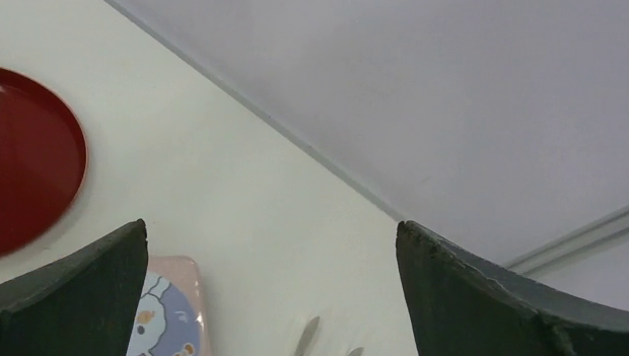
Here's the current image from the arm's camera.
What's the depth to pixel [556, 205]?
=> It's roughly 670 mm from the lens.
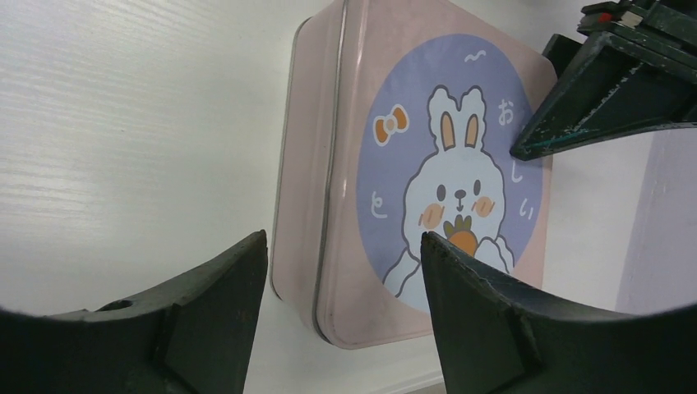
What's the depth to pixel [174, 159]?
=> It's roughly 186 mm from the lens.
